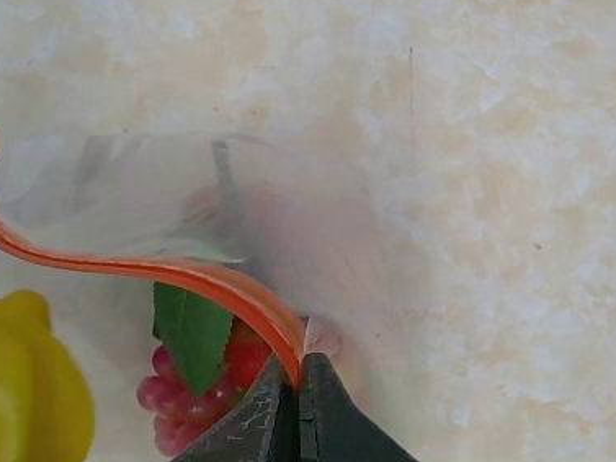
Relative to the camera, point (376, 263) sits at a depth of 0.394 m.
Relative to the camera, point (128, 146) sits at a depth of 0.378 m.
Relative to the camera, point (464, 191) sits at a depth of 0.413 m.
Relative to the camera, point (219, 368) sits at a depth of 0.278 m.
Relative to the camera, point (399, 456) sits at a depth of 0.084 m.
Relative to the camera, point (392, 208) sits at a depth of 0.402 m.
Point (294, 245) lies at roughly 0.386 m from the camera.
